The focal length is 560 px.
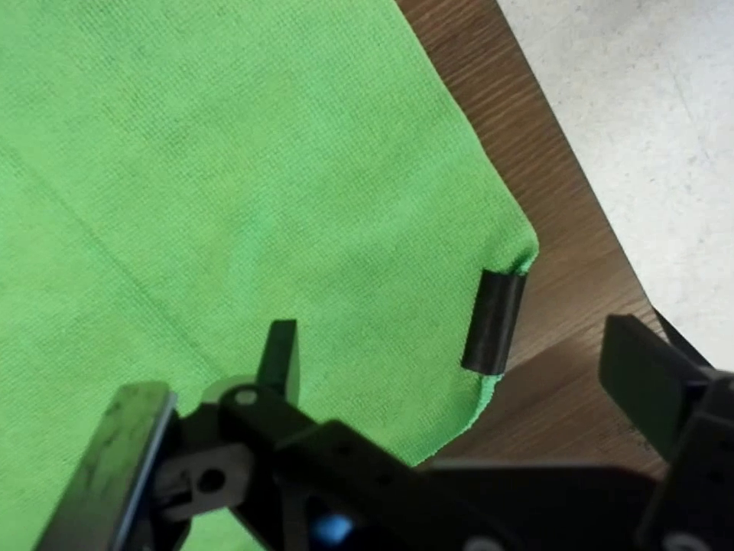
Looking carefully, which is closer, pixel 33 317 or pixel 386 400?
pixel 33 317

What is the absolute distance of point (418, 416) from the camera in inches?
10.88

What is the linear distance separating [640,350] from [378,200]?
12.7 cm

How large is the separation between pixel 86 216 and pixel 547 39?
0.909 metres

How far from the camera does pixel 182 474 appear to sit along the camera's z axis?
109 millimetres

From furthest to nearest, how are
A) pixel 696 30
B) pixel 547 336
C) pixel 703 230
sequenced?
pixel 703 230 > pixel 696 30 > pixel 547 336

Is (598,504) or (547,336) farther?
(547,336)

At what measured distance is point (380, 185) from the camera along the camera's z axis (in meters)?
0.237

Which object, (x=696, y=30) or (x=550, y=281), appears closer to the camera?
(x=550, y=281)

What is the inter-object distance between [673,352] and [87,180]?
0.212 metres

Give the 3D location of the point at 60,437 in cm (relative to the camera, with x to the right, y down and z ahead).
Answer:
(-14.1, 7.5, 25.6)

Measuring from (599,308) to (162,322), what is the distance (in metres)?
0.202

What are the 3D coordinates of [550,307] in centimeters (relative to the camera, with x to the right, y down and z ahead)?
(8.7, 1.5, 26.6)

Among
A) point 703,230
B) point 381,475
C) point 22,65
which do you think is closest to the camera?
point 381,475

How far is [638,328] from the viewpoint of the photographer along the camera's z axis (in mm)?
147

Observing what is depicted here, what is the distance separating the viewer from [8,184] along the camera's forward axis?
0.220 meters

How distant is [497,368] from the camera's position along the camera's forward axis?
0.262m

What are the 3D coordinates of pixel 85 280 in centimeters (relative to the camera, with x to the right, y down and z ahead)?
(-11.8, 0.2, 23.4)

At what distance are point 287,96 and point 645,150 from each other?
39.32 inches

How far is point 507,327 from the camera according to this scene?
0.843ft

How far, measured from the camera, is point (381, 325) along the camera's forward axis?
259 mm

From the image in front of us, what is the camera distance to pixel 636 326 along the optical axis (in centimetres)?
14.8

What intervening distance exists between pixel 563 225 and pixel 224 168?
15.0 cm
